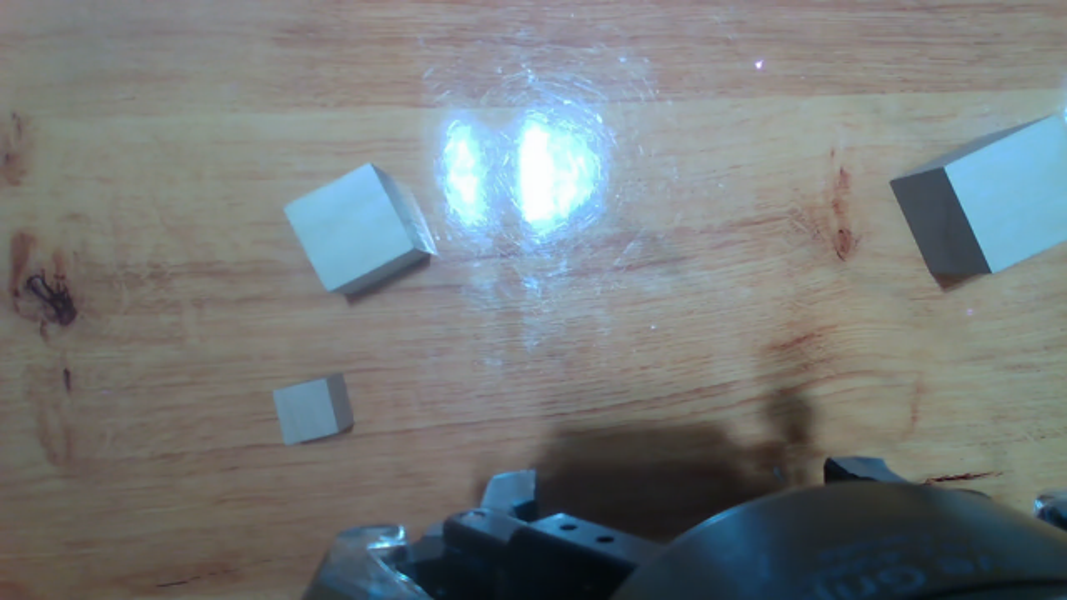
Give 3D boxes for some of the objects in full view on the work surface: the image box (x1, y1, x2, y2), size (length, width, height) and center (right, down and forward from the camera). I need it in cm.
white cube block: [273, 373, 353, 445], [3.3, 3.0, 3.1], [-11.8, 5.8, 41.4] cm

